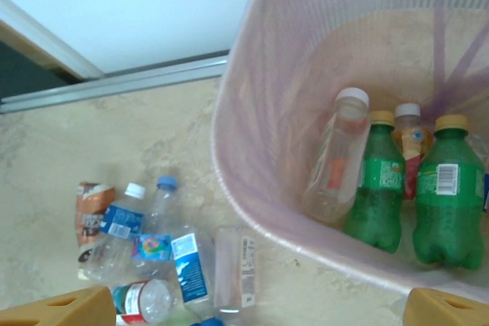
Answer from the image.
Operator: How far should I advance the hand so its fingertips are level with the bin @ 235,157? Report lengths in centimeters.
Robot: 12.2 centimeters
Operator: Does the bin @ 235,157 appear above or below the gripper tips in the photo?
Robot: above
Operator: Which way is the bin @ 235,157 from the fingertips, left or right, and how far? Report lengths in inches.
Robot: left by 0.6 inches
